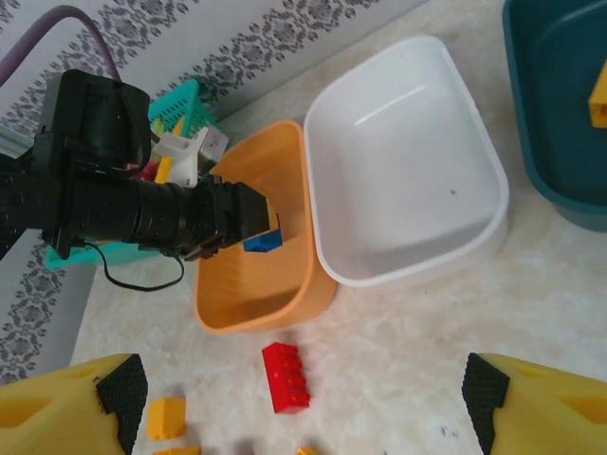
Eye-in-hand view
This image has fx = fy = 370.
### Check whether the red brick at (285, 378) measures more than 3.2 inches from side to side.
no

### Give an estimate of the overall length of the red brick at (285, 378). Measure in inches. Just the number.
2.5

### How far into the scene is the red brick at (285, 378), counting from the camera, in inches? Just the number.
13.9

